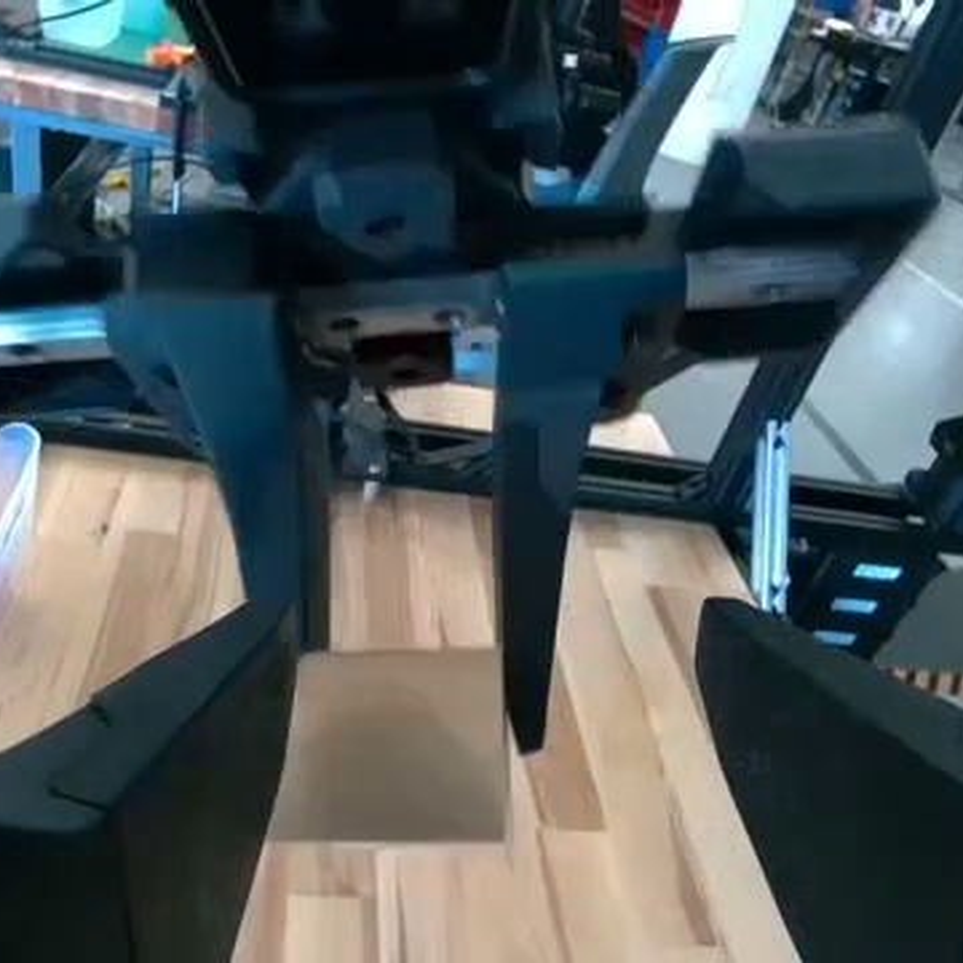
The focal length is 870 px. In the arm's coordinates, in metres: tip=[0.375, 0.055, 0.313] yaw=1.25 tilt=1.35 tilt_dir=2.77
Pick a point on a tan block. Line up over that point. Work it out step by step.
Tan block: pixel (386, 763)
Going straight down, the gripper lands at: (483, 731)
Offset right in the picture: about -0.012 m
Offset up in the picture: about -0.004 m
Picture right, in the arm's axes = (cos(yaw), sin(yaw)) = (cos(1.25), sin(1.25)) = (0.315, 0.949)
Picture up, in the arm's axes = (-sin(yaw), cos(yaw)) = (-0.949, 0.315)
Move = offset right * picture right + offset up * picture up = -0.012 * (0.315, 0.949) + (-0.004) * (-0.949, 0.315) = (0.000, -0.013) m
Goal = tip + move = (0.375, 0.055) + (0.000, -0.013) = (0.375, 0.042) m
Distance to move = sqrt(0.000^2 + (-0.013)^2) = 0.013 m
Lined up before moving (within 0.02 m)? 0.013 < 0.02, so yes
